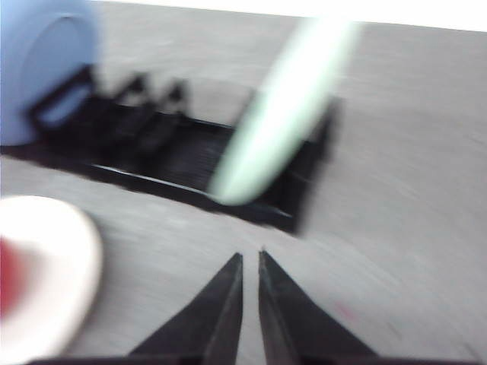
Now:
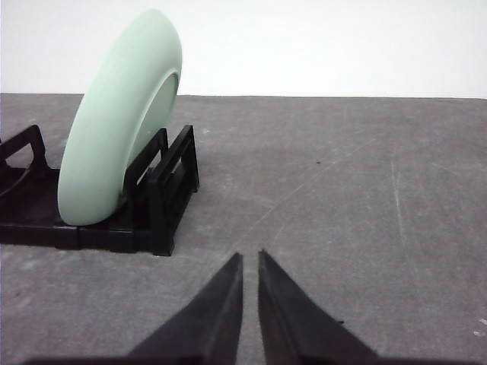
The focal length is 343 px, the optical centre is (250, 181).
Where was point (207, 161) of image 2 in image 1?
[340, 121]
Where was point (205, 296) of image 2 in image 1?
on the gripper
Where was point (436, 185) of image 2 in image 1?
out of view
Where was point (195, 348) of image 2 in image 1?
on the gripper
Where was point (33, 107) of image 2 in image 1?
[166, 27]
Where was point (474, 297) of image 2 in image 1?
out of view
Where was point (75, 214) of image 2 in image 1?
[228, 202]
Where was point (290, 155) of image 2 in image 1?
[439, 124]
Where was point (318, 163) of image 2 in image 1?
[474, 140]
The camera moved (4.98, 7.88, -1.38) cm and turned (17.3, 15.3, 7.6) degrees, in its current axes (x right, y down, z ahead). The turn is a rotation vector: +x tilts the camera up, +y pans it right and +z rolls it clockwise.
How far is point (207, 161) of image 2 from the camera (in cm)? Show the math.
Match in image 1: (340, 121)
Lens distortion: small
Without the rotation = (340, 121) rotated by (-17.3, -15.3, -7.6) degrees = (244, 221)
Parallax in y = 221 - 161 = 60 px
Pixels from centre = 221 - 181 = 40 px
Depth = (focal length * move down - pixels from centre * move ahead) / parallax = (343 * 7.88 - 40 * (-1.38)) / 60 = (2702.84 - (-55.2)) / 60 = 2758.04 / 60 = 46.0 cm
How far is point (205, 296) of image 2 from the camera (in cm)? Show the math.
Match in image 1: it moves with the camera, so can't triangulate
Depth: about 9.2 cm
